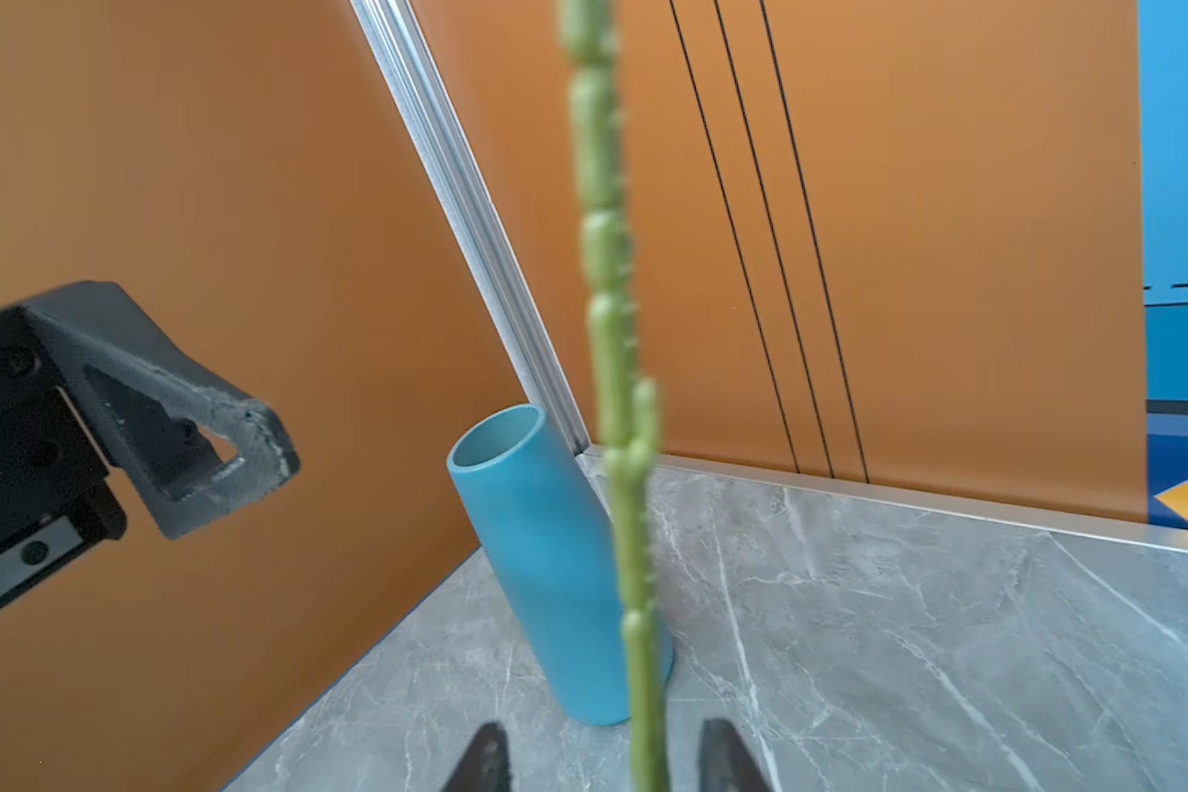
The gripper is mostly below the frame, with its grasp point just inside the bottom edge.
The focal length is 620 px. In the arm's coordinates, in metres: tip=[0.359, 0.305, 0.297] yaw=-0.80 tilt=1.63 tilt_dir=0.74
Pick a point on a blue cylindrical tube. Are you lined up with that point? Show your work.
Blue cylindrical tube: at (562, 570)
Where the gripper would land, going straight down: below the image
Gap right in the image ≈ -0.079 m
Gap up in the image ≈ 0.260 m
Image right, in the arm's axes = (cos(yaw), sin(yaw)) = (cos(-0.80), sin(-0.80)) = (0.697, -0.717)
Image up, in the arm's axes = (-sin(yaw), cos(yaw)) = (0.717, 0.697)
Move = gap right × image right + gap up × image up = -0.079 × (0.697, -0.717) + 0.260 × (0.717, 0.697) = (0.131, 0.238) m
Goal = tip + move = (0.359, 0.305) + (0.131, 0.238) = (0.490, 0.543) m
Distance to move = √(0.131² + 0.238²) = 0.272 m
Lined up (within 0.02 m)? 0.272 ≥ 0.02, so no
